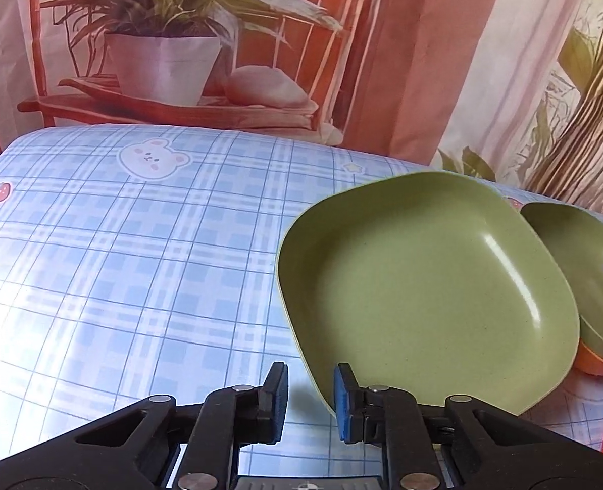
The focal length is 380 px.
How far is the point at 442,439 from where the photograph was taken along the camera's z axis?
0.081m

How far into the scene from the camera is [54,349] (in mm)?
149

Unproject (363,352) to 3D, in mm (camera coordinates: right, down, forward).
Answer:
(28, 49, 170)

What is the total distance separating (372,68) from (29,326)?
36.1 centimetres

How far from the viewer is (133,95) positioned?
0.383 metres

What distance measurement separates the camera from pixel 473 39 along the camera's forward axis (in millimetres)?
307

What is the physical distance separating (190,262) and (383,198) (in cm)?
10.9

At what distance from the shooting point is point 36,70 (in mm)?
362

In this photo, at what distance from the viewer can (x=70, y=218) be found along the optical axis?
0.211 m

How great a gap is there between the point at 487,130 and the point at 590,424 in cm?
31.9

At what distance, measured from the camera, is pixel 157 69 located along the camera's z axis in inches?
14.14

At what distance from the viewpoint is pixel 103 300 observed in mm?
173

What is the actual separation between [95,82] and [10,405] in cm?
38.2

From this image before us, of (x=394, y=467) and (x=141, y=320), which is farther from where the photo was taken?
(x=141, y=320)

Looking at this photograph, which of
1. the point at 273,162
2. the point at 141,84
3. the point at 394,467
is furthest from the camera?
the point at 141,84

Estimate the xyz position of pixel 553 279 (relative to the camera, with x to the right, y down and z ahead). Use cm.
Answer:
(13.1, 1.5, 16.7)

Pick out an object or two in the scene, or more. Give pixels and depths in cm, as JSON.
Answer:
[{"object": "orange bowl", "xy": [597, 362], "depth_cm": 16.3}, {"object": "large green plate", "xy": [425, 290], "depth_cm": 19.0}, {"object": "table", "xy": [114, 269], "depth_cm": 18.8}]

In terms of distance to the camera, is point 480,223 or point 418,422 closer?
point 418,422
